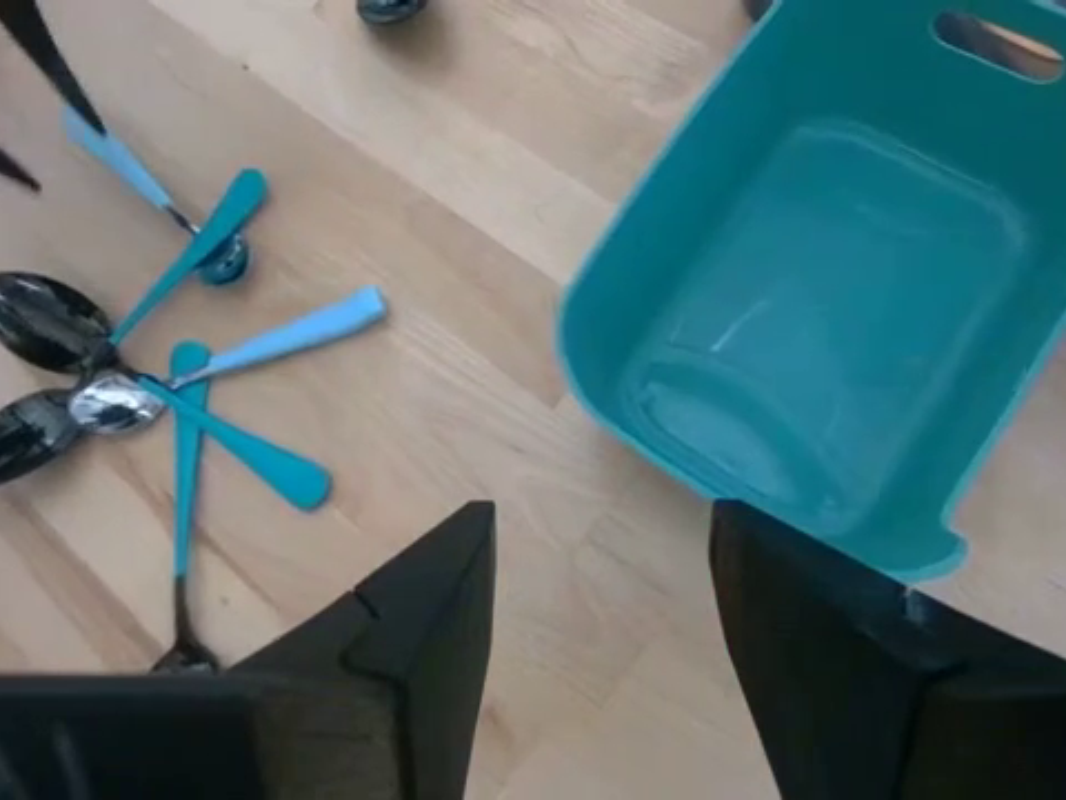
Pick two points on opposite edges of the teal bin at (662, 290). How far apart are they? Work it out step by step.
Real size ≈ 14.7 cm
Opposite edges: (684, 123), (1051, 344)
Apparent size = √((1051 − 684)² + (344 − 123)²) = 428 px
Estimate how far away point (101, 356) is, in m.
0.346
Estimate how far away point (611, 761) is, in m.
0.275
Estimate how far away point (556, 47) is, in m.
0.363
